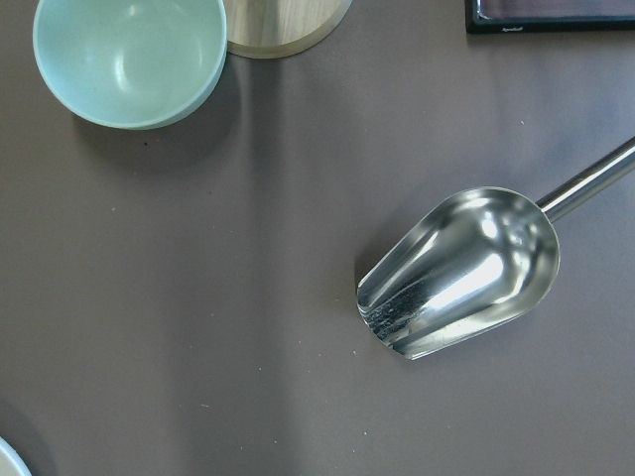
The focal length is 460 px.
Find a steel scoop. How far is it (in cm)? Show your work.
Location: (477, 263)
Edge pixels: (481, 188), (532, 306)
Span in pixels = √((532 - 481)² + (306 - 188)²) = 129 px
Actual span ≈ 9.1 cm
Distance from the camera = focal length × actual span / span in pixels = 460 × 9.1 / 129 = 32.4 cm
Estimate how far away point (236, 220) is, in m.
0.366
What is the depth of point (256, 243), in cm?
36.5
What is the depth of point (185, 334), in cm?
36.3
